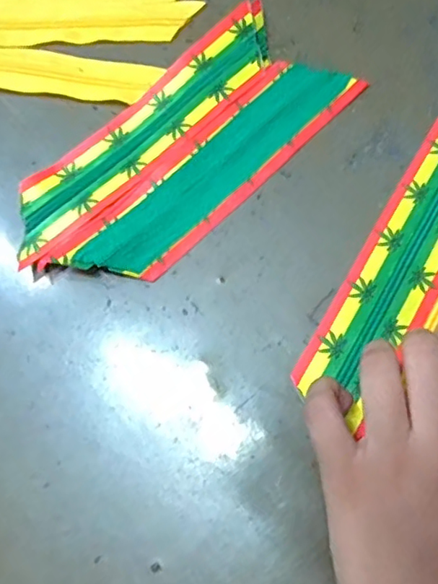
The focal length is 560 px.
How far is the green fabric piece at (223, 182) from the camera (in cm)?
30.9
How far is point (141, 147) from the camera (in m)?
0.310
